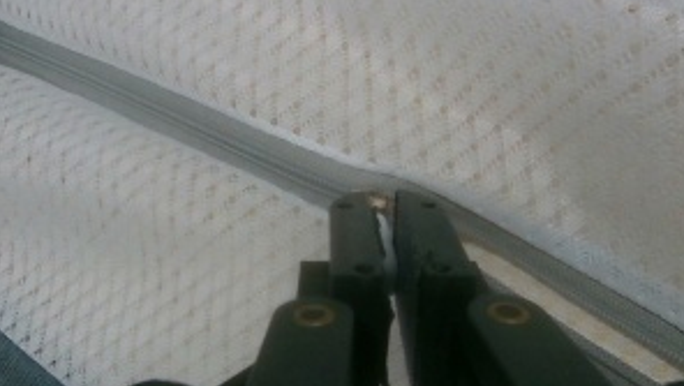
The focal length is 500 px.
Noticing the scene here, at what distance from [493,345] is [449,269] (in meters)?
0.016

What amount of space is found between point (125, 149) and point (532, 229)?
0.133 meters

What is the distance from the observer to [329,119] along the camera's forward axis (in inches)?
5.92

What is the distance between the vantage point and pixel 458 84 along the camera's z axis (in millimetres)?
144

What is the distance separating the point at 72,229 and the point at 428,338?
0.143 m

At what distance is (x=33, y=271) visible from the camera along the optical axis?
17.1 cm

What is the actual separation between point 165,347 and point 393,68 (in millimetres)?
108

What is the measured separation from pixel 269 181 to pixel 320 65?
0.128ft

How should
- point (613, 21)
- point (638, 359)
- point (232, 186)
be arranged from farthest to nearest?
point (232, 186)
point (613, 21)
point (638, 359)

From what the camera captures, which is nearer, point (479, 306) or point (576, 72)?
point (479, 306)

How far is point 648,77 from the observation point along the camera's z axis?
0.125m

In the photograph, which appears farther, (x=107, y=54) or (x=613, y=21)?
(x=107, y=54)

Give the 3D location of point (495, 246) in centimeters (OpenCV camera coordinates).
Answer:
(3.5, 1.2, 11.4)

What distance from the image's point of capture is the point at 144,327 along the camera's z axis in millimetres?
154

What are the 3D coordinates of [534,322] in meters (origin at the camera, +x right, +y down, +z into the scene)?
(0.025, 0.017, 0.066)

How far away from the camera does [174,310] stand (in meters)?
0.150

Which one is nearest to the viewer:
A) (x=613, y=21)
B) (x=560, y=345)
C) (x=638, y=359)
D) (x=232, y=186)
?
(x=560, y=345)

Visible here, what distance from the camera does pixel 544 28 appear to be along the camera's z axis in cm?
13.5

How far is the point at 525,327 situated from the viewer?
0.214 feet

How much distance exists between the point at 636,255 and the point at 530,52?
0.063 metres

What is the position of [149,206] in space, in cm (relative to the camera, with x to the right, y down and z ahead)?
(-6.3, 0.5, 16.3)

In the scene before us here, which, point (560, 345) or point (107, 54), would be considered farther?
point (107, 54)

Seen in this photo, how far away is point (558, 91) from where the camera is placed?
13.4 cm
